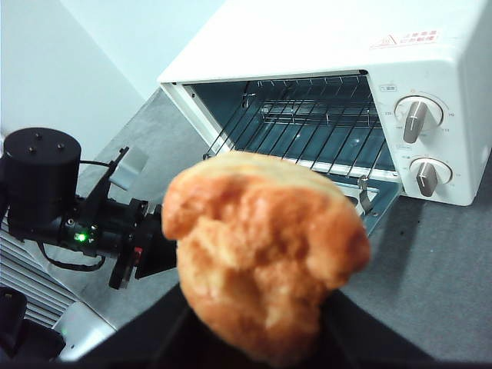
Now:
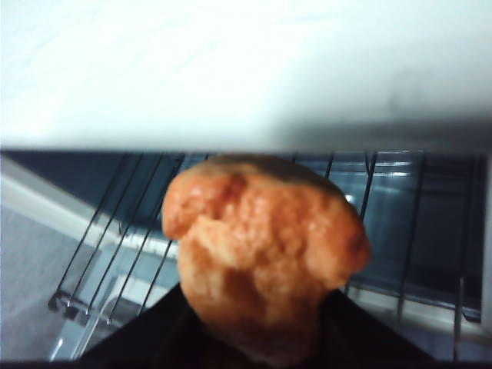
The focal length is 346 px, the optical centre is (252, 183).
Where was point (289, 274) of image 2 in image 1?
moved
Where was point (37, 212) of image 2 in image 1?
[200, 128]
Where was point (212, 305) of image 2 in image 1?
moved
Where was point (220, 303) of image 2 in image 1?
moved
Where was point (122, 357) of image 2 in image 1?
on the gripper
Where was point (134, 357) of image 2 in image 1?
on the gripper
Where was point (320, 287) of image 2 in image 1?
on the gripper
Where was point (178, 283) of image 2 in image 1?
on the gripper
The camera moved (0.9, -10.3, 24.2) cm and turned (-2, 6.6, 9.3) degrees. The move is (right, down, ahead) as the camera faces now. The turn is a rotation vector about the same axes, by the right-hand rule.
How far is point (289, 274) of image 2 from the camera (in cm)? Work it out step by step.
Same point in image 1: it moved, so can't triangulate
Depth by eye ≈ 7.4 cm
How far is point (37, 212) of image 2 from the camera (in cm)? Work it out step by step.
Same point in image 1: (200, 128)
Lens distortion: small
Without the rotation = (200, 128) rotated by (2, -6.6, -9.3) degrees = (149, 127)
Disparity in x = 149 − 37 = 112 px
Pixels from centre = 149 − 252 = -103 px
Depth = (focal length × move right − pixels from centre × move ahead) ÷ disparity = (346 × 0.9 − (-103) × 24.2) ÷ 112 = (311.4 − (-2492.6)) ÷ 112 = 2804 ÷ 112 = 25.0 cm
